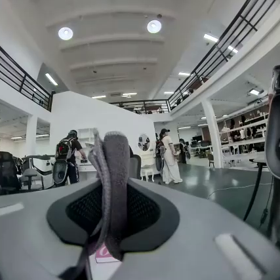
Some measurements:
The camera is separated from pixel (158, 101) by 5.77 meters.
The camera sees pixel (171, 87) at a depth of 7.20 meters.
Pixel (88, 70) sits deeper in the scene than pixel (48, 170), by 2.94 meters.
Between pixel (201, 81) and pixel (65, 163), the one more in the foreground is pixel (65, 163).
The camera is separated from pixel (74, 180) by 1.68 meters.
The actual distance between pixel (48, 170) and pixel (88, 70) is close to 6.07 meters.
